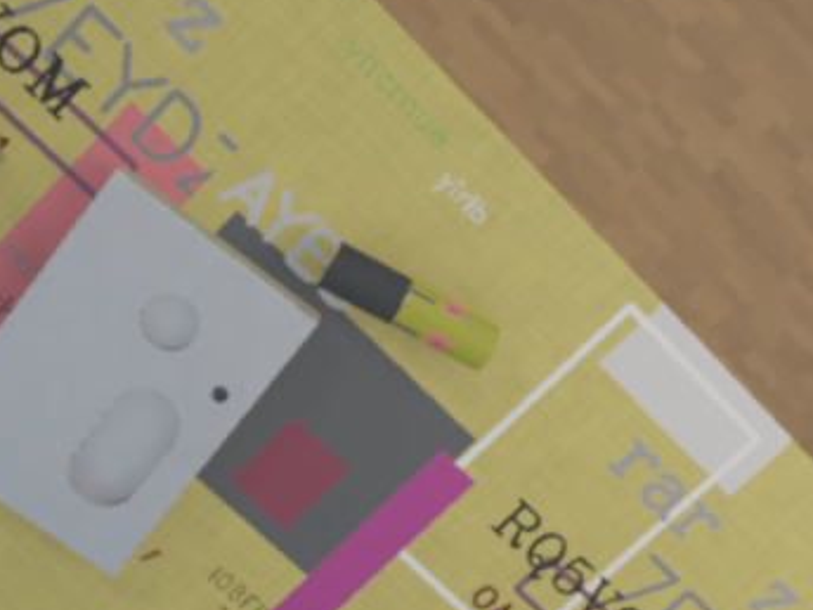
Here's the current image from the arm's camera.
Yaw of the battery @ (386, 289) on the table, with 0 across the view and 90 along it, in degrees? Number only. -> 29
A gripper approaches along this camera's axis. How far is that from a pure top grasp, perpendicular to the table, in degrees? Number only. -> 13
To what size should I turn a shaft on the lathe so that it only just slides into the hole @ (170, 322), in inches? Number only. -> 0.8
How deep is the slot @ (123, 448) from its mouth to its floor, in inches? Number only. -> 0.2
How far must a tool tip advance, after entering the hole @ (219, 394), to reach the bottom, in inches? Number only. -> 0.3
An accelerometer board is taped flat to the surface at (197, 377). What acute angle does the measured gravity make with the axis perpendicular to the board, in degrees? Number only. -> 0
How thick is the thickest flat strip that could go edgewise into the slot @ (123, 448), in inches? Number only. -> 1.0
